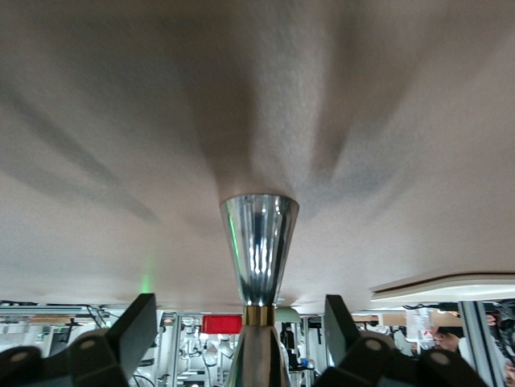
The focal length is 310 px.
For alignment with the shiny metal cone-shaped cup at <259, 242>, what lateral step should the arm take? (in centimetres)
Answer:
1.0 right
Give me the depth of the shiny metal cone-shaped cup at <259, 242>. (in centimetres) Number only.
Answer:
14.1
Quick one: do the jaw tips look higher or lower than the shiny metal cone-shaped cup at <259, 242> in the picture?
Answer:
lower
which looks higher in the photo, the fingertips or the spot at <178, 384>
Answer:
the fingertips
